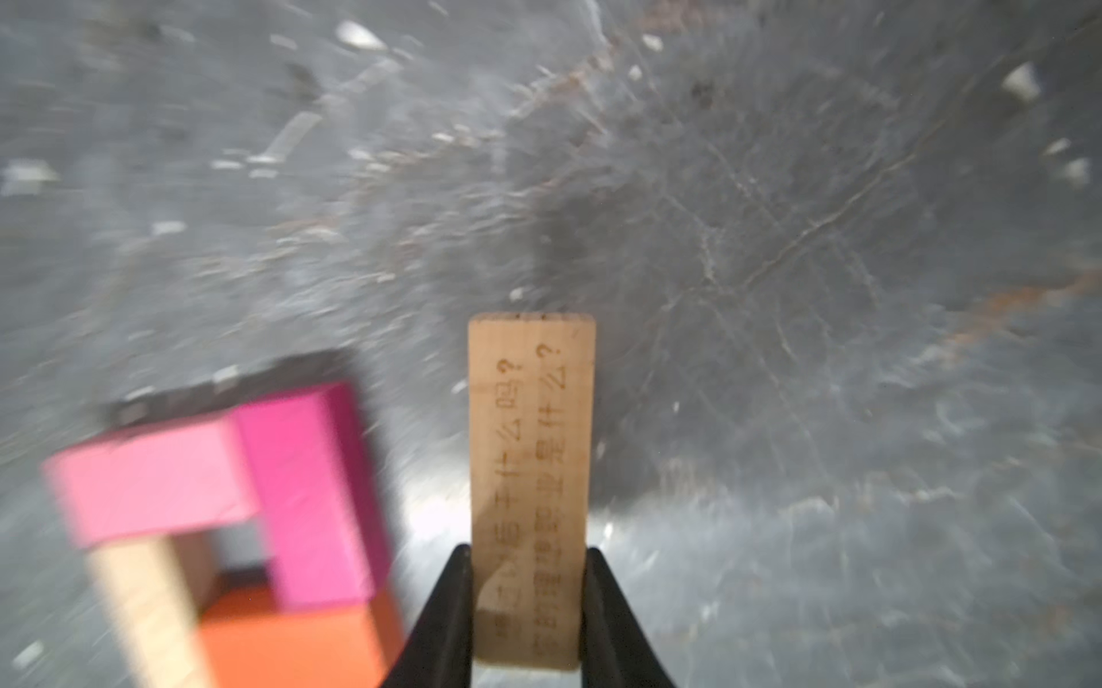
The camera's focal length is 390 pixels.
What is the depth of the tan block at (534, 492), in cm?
7.9
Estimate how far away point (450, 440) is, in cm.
11.8
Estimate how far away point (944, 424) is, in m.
0.105
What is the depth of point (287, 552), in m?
0.113
